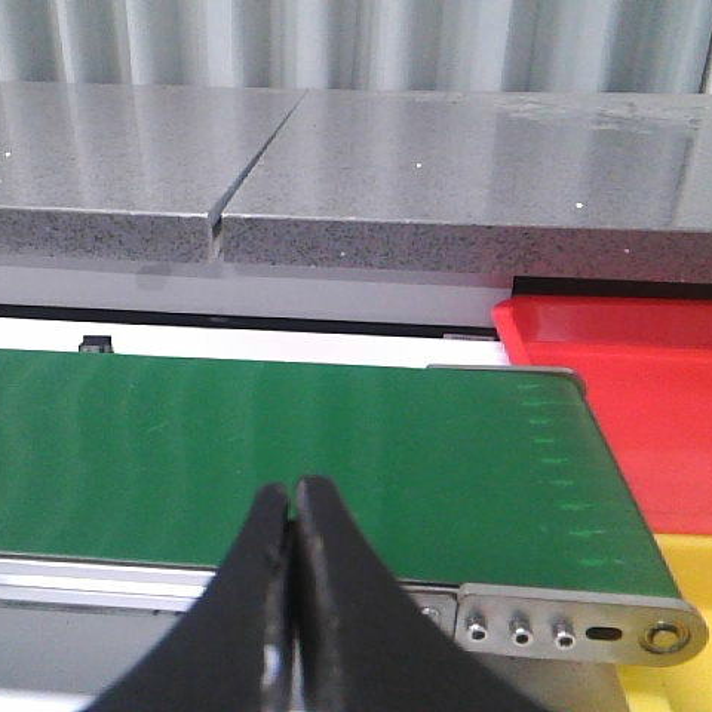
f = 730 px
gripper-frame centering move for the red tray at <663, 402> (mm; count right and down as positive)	[241, 138]
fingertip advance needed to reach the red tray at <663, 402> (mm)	342
